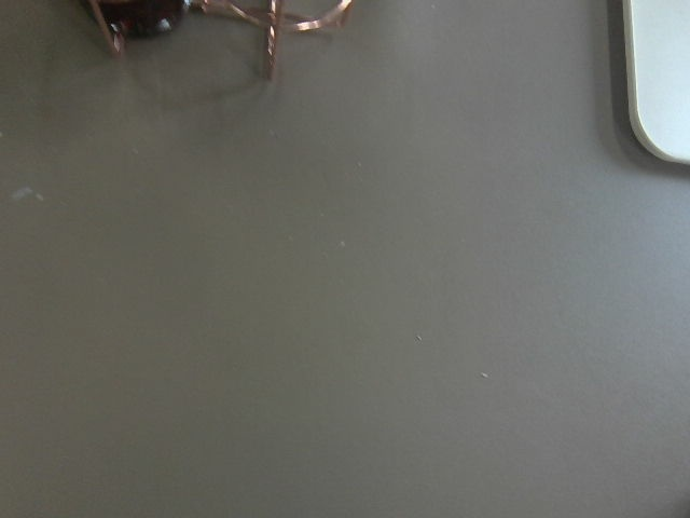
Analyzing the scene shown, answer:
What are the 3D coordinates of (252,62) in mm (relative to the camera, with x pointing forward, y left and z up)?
(331, 61, 131)

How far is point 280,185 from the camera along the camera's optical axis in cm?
32.4

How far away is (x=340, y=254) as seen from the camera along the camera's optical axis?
326 millimetres

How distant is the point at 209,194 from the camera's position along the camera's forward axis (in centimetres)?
31.2

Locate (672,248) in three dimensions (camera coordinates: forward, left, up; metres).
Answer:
(0.381, -0.250, 0.009)

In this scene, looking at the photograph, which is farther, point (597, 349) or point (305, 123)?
point (597, 349)

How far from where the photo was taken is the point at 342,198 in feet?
1.088

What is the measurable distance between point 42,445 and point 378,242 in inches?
8.94

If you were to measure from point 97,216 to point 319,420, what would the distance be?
18.0 centimetres

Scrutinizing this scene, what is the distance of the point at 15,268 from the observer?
28.1cm

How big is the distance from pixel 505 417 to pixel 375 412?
8.9 centimetres

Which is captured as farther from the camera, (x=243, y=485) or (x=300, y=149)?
(x=300, y=149)

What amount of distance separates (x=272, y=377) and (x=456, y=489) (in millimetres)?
138

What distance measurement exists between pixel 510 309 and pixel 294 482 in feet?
0.594

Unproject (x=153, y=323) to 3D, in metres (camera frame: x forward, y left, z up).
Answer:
(0.294, 0.112, -0.036)

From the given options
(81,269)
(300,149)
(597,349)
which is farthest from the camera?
(597,349)

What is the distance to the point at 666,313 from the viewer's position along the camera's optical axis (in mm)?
371

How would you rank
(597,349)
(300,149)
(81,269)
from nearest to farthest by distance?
(81,269) → (300,149) → (597,349)

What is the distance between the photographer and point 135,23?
0.306 metres

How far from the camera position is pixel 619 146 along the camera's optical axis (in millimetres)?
386

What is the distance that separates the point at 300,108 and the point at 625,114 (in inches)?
10.15

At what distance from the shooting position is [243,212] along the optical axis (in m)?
0.315

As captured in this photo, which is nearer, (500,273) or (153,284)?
(153,284)
